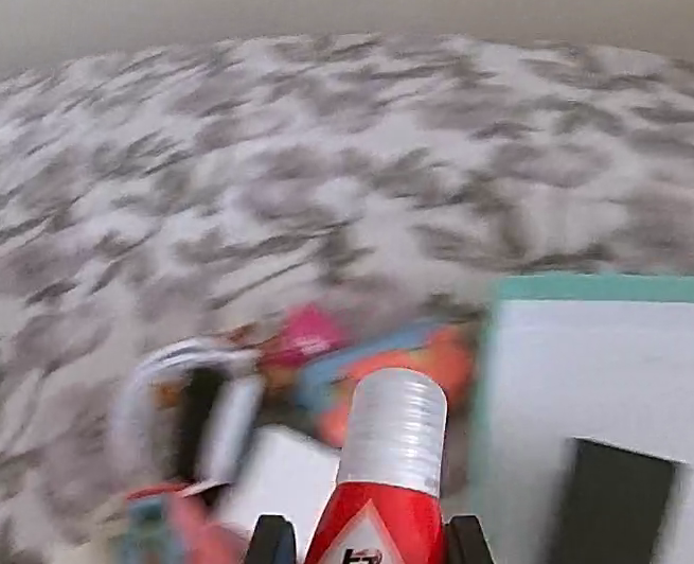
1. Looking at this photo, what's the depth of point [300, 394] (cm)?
25.0 centimeters, roughly.
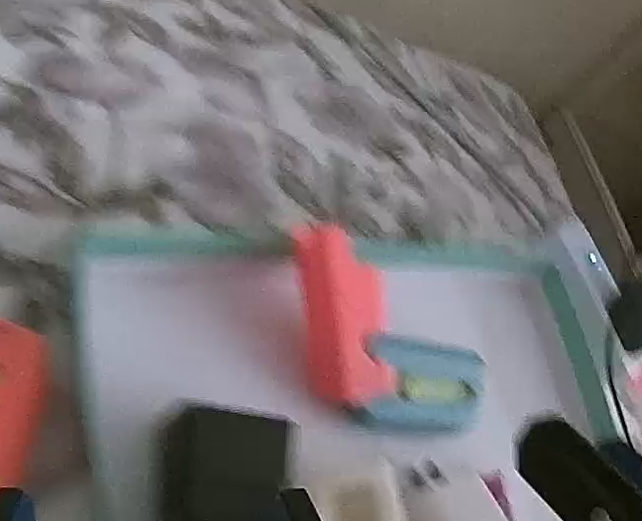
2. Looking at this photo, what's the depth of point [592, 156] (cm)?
58.9 centimeters, roughly.
